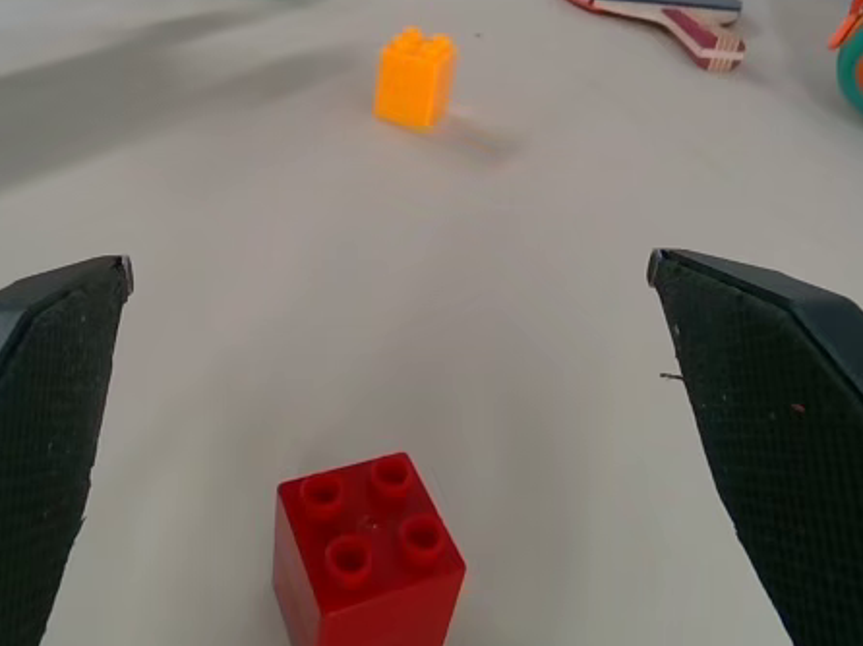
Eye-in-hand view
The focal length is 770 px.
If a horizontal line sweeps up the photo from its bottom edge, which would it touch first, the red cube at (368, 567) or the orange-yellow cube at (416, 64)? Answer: the red cube
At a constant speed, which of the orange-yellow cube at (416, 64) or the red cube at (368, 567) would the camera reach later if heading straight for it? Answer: the orange-yellow cube
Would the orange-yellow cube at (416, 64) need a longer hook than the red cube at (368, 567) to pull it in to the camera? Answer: yes
